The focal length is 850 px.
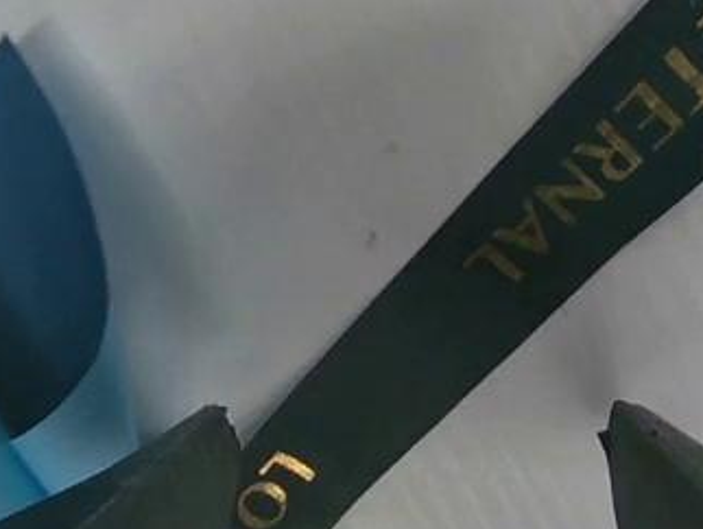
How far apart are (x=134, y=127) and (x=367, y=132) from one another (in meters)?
0.042

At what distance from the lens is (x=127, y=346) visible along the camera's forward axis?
0.168 m

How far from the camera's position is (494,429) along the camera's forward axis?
15.5cm

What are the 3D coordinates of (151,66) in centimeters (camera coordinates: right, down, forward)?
(-3.3, -3.3, 14.9)

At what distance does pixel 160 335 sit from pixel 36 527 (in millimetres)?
75

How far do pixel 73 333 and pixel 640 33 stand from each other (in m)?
0.110

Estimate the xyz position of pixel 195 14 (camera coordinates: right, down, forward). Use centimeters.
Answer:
(-2.5, -4.0, 14.4)

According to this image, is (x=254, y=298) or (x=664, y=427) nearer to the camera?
(x=664, y=427)

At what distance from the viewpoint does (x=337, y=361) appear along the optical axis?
157 mm

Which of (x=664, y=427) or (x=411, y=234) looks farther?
(x=411, y=234)

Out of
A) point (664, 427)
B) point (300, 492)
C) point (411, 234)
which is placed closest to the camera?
point (664, 427)

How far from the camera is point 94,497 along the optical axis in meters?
0.102

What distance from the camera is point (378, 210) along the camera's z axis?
0.481 feet

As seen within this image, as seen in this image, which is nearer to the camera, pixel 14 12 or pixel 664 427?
pixel 664 427

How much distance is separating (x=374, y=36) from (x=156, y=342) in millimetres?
72

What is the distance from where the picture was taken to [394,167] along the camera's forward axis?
143 millimetres

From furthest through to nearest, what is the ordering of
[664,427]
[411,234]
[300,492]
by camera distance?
[300,492]
[411,234]
[664,427]

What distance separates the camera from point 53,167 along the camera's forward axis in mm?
155

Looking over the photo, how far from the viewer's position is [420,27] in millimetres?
135

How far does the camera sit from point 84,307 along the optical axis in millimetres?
159

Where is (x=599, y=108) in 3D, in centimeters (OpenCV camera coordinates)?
(3.8, -2.4, 13.0)

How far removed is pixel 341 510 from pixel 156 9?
9.8cm
